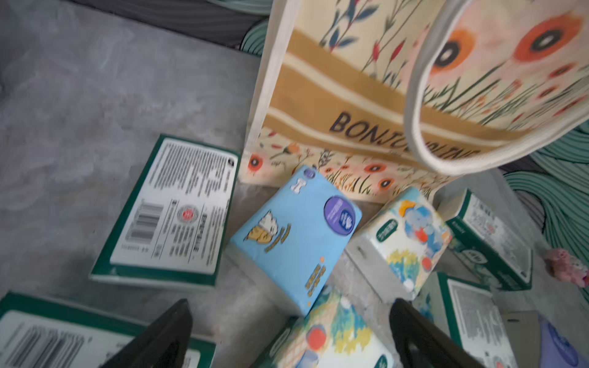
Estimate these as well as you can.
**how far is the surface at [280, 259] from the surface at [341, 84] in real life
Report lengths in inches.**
around 6.3 inches

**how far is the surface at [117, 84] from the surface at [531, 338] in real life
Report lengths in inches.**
around 25.8 inches

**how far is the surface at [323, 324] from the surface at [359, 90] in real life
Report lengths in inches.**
around 7.9 inches

